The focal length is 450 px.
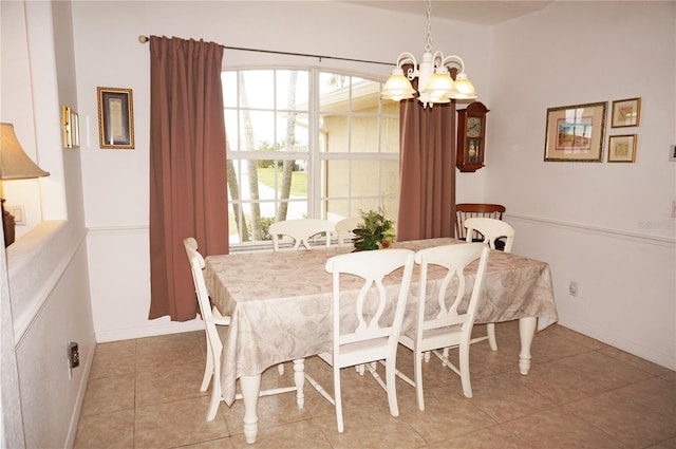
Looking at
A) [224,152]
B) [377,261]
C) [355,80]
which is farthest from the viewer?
[355,80]

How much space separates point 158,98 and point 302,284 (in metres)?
1.99

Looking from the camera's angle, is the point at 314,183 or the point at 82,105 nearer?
the point at 82,105

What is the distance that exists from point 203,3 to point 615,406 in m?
4.04

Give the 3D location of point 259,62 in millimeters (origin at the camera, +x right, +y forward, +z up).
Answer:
(-664, 3797, 1364)

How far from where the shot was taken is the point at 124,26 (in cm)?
338

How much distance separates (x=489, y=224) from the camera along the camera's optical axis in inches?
141

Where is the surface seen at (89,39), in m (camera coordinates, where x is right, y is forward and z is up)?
(-1.82, 3.30, 1.36)

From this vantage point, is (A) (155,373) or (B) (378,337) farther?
(A) (155,373)

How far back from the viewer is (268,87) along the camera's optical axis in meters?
4.00

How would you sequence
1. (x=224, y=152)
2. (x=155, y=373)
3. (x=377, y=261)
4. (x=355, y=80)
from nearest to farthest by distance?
(x=377, y=261) < (x=155, y=373) < (x=224, y=152) < (x=355, y=80)

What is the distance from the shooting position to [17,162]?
6.15ft

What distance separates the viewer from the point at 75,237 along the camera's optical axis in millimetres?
2928

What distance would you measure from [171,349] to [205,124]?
176cm

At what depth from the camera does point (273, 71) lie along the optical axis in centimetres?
398

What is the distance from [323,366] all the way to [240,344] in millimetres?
1242

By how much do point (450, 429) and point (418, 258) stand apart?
969mm

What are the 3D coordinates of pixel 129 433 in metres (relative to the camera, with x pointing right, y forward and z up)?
(-1.11, 2.40, -1.11)

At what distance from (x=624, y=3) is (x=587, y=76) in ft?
1.84

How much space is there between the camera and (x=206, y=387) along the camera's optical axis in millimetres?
2811

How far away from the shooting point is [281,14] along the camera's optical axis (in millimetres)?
3803

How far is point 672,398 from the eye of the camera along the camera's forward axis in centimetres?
281
